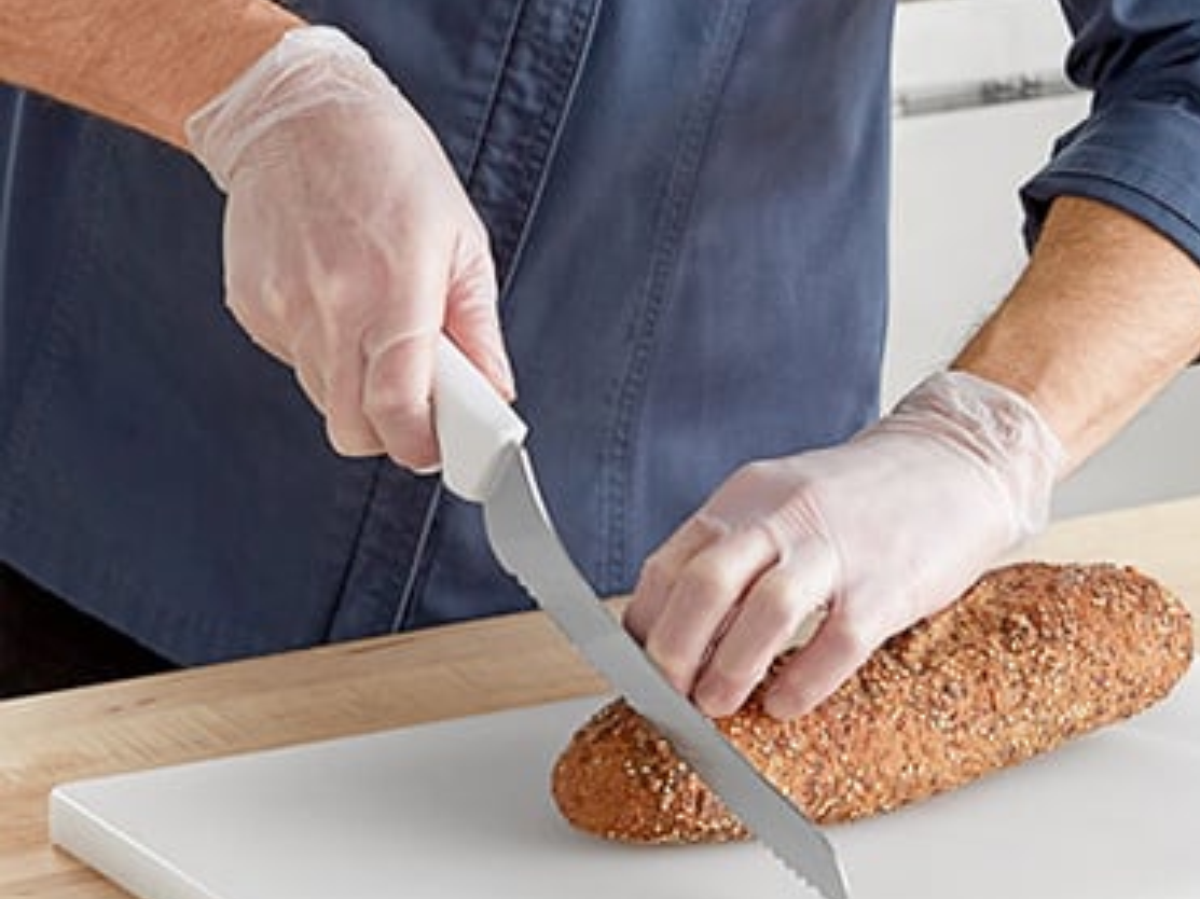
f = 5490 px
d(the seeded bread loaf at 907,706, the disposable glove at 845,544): 0.06 m
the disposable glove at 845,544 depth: 2.03 m
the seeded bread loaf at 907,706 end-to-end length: 0.24 m
